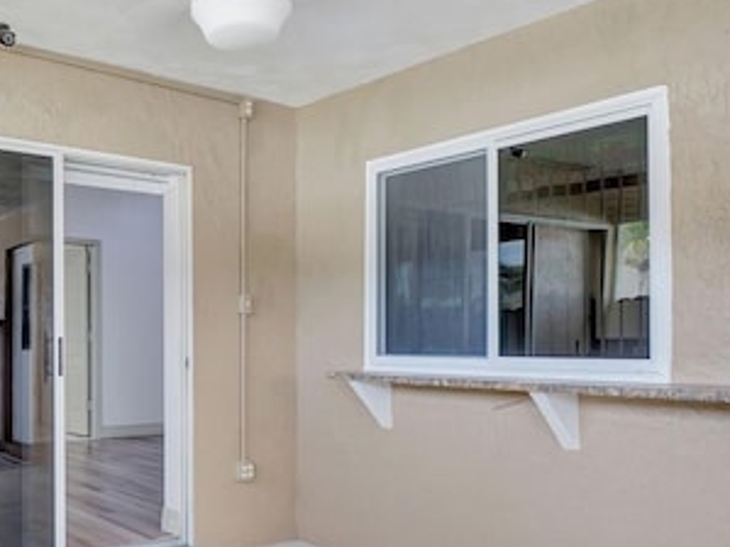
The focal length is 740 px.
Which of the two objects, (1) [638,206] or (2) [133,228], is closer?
(1) [638,206]

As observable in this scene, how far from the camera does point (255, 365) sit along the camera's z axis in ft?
13.4

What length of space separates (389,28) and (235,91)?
3.42 feet

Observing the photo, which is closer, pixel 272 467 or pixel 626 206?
pixel 626 206

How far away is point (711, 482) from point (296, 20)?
234 centimetres

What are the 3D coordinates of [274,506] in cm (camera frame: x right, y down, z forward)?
(-52, 133, 410)

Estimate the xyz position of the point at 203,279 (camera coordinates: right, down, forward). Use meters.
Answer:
(-0.87, 0.03, 3.88)

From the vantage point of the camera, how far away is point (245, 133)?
13.6ft

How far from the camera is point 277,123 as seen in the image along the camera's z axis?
4331 mm

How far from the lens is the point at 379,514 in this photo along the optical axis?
3.82 metres

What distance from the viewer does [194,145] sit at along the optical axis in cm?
389

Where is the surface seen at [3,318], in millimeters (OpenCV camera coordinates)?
(-1707, 203, 3231)

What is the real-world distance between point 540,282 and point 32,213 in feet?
7.56

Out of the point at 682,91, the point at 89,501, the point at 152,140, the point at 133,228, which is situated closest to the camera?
the point at 682,91

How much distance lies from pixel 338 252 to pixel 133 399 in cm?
429

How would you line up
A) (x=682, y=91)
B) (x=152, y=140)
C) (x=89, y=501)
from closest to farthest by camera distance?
1. (x=682, y=91)
2. (x=152, y=140)
3. (x=89, y=501)

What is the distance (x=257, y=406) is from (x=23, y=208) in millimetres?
1662

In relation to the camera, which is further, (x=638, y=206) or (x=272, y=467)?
(x=272, y=467)

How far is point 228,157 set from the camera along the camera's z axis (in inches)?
160

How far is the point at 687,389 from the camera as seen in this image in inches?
108

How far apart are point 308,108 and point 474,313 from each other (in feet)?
5.24

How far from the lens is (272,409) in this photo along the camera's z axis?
13.6 feet

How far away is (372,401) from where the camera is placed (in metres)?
3.84
